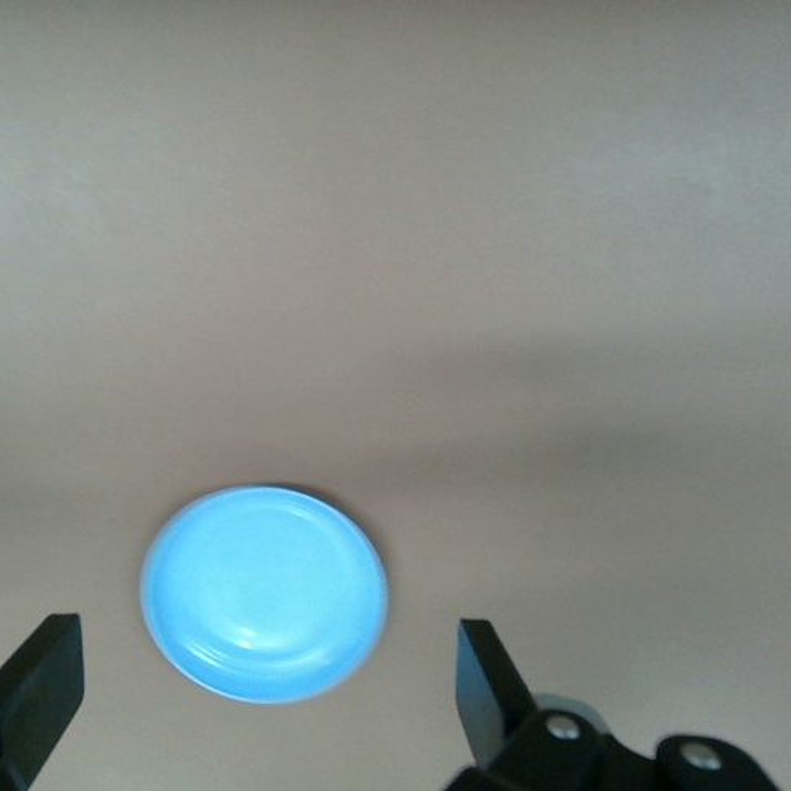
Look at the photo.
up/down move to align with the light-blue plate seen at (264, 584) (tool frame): 14.3 cm down.
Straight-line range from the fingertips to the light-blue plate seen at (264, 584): 39.5 cm.
